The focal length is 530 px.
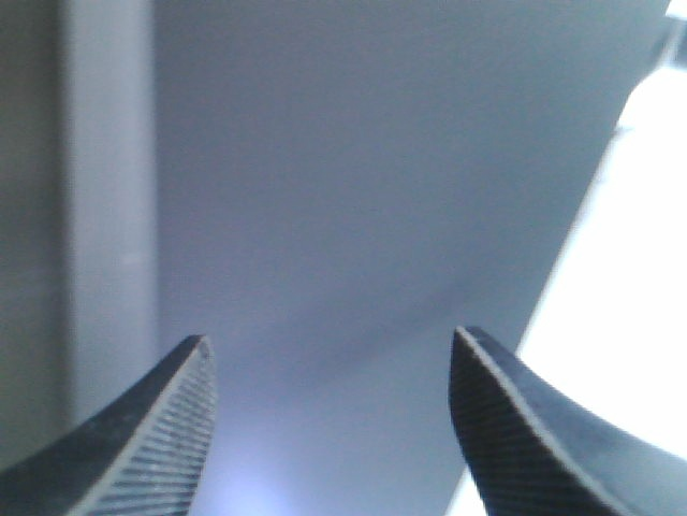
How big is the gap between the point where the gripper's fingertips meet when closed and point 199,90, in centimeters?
21.3

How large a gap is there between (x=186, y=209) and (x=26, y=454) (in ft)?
0.490

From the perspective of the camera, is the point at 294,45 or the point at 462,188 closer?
the point at 294,45

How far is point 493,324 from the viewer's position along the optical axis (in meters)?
0.444

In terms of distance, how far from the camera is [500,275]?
43.6 cm

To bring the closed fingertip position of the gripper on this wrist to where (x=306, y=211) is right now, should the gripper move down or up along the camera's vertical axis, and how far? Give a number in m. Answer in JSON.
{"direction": "up", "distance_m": 0.044}

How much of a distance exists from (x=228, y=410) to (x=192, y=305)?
9.9 centimetres

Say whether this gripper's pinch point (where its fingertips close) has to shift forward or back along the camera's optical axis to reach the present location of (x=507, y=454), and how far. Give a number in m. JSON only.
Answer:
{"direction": "back", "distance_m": 0.031}

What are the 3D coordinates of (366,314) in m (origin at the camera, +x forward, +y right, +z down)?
(0.394, 0.027, 0.060)

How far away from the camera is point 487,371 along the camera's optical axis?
0.097 metres

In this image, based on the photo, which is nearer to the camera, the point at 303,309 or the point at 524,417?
the point at 524,417

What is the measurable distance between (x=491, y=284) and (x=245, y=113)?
251 millimetres

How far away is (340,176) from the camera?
33.7 cm

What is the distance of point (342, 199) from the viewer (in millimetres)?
344

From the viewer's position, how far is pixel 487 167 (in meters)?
0.381

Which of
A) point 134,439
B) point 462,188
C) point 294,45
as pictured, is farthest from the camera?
point 462,188

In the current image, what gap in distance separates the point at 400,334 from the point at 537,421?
0.341 metres

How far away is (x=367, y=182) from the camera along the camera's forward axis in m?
0.345

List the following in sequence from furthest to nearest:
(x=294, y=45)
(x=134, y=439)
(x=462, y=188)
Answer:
(x=462, y=188) > (x=294, y=45) > (x=134, y=439)

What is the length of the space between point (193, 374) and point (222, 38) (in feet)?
0.736

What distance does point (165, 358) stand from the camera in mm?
99

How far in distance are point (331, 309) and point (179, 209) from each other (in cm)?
13.1

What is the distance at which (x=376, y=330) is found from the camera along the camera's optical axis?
40.5 centimetres

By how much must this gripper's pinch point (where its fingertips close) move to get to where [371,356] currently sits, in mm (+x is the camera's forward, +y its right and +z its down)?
(295, 33, 67)

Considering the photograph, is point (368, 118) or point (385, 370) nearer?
point (368, 118)

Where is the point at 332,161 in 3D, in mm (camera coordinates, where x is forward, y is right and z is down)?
(330, 2, -45)

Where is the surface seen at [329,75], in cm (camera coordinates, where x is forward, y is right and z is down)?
(30.5, 0.0, -9.1)
